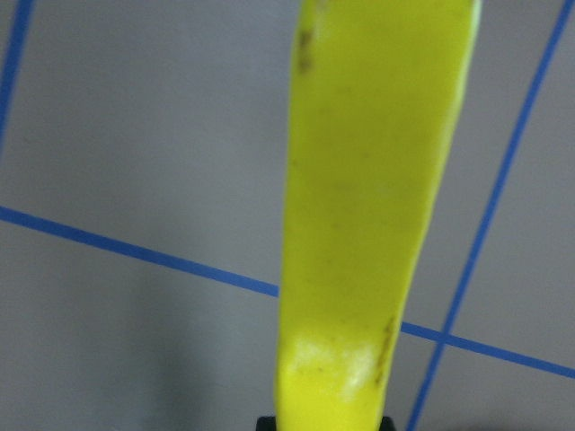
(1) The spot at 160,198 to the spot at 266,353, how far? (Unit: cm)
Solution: 16.0 cm
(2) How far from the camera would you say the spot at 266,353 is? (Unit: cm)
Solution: 36.0 cm
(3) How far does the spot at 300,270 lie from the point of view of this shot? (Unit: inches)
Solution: 4.8 in
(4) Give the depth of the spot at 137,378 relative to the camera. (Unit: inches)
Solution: 13.6 in
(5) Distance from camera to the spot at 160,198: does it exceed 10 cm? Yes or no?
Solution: yes
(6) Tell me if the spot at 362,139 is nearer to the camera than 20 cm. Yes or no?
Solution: yes
